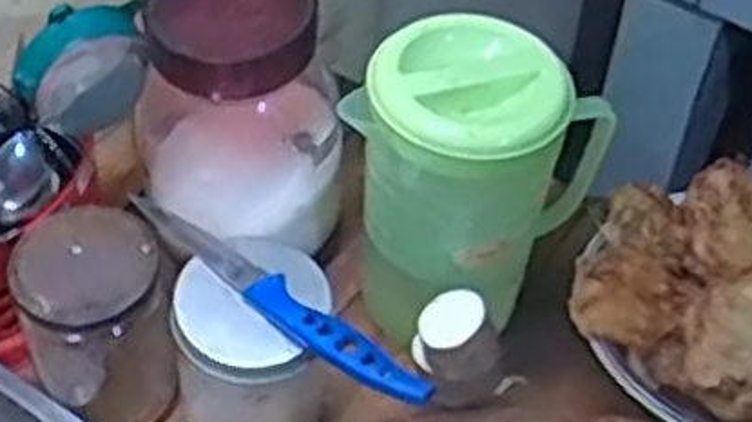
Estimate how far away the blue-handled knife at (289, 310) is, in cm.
67.7
